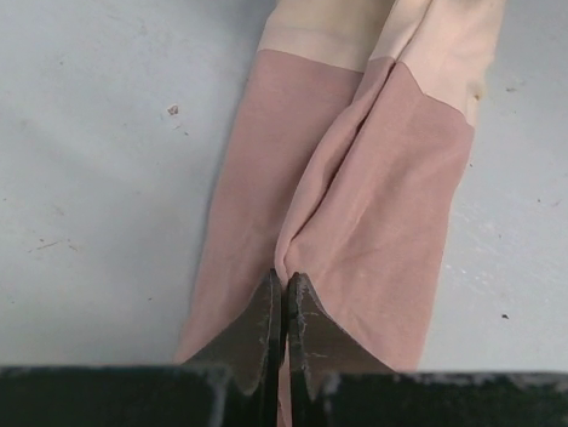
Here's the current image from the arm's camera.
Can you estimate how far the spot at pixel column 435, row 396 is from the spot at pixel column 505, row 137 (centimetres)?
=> Around 19.7 cm.
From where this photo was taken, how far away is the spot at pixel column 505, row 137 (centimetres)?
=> The camera is 20.5 cm from the spot at pixel column 505, row 137.
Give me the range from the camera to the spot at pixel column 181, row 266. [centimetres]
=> 18.2 cm.
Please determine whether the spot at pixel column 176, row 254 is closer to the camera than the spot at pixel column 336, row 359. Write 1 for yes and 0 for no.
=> 0
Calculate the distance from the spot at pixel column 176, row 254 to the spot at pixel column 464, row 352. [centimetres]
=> About 12.2 cm.
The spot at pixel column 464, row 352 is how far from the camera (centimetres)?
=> Looks like 18.7 cm.
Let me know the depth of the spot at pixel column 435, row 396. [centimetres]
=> I'd say 3.3 cm.
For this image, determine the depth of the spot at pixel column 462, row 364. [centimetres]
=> Roughly 18.6 cm from the viewpoint.
